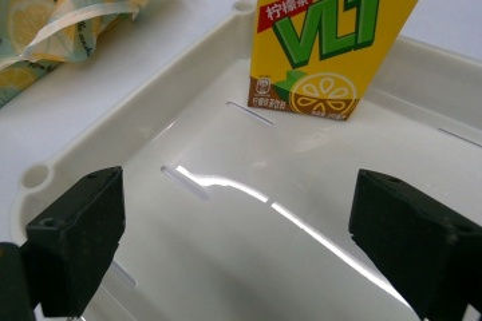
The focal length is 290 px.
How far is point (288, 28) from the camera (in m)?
0.140
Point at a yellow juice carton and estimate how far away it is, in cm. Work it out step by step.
Position in the image: (324, 39)
Edge pixels: (253, 50), (381, 60)
Span in pixels = √((381 - 253)² + (60 - 50)²) = 128 px
Actual span ≈ 6.3 cm
Distance = focal length × actual span / span in pixels = 290 × 6.3 / 128 = 14.3 cm
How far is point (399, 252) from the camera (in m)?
0.076
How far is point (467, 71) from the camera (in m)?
0.152
